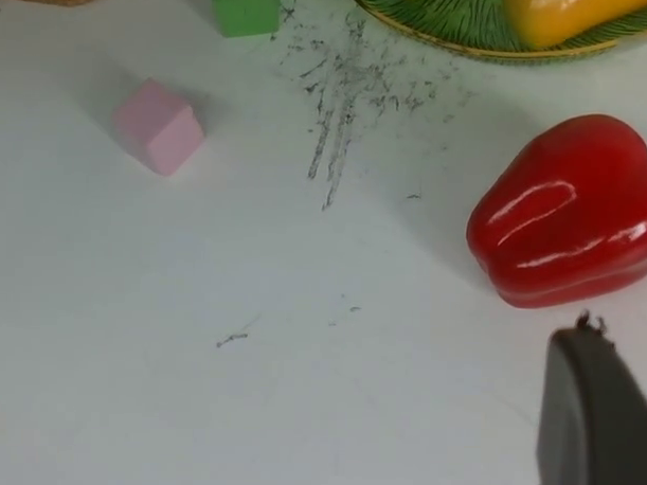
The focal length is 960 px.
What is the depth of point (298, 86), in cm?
57.1
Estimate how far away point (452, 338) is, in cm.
46.0
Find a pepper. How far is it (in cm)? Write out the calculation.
Location: (579, 219)
Opposite edges: (531, 140), (627, 285)
Size in pixels = √((627 − 531)² + (285 − 140)²) = 174 px
Real size ≈ 7.6 cm
Distance from the camera = focal length × real size ÷ size in pixels = 960 × 7.6 ÷ 174 = 41.9 cm
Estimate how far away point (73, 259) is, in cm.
53.4
